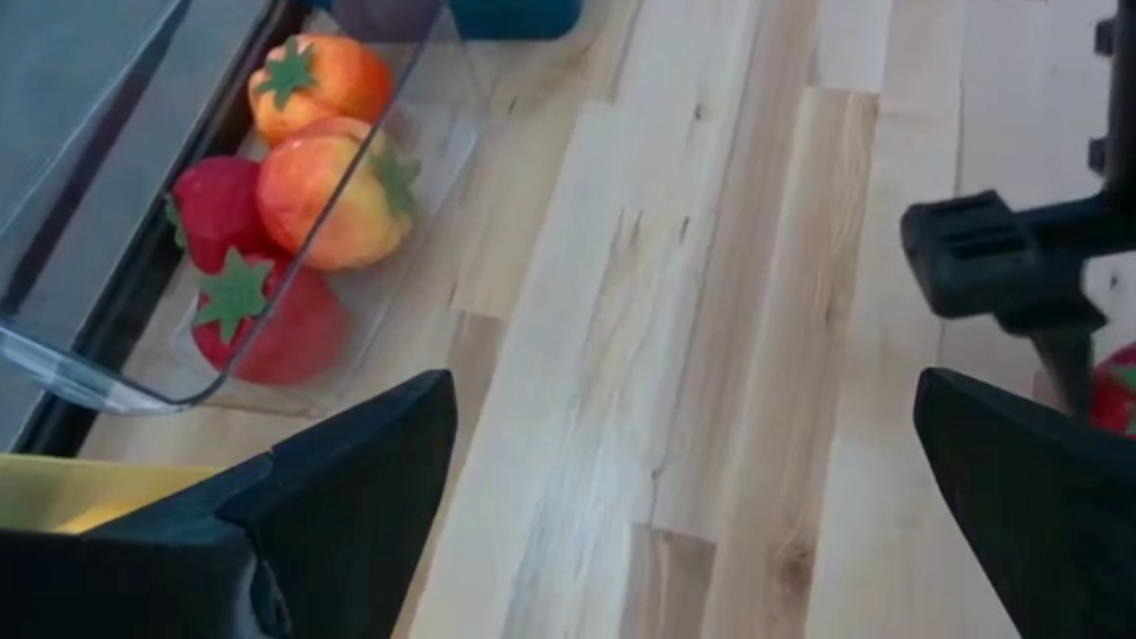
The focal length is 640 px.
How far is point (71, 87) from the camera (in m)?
1.702
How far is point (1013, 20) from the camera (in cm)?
37.2
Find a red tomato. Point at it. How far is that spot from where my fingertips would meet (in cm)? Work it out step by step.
Where the fingertips would meet: pixel (686, 403), depth ≈ 11.0 cm
Red tomato: pixel (291, 352), depth ≈ 31.0 cm
Ahead = object depth − fingertip depth = 31.0 − 11.0 = 20.0 cm
Right of the fingertips ≈ -17.4 cm
Down from the fingertips ≈ 1.1 cm
Distance = √(ahead² + right² + down²) = √(20.0² + (-17.4)² + 1.1²) = 26.5 cm
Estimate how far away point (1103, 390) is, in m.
0.249
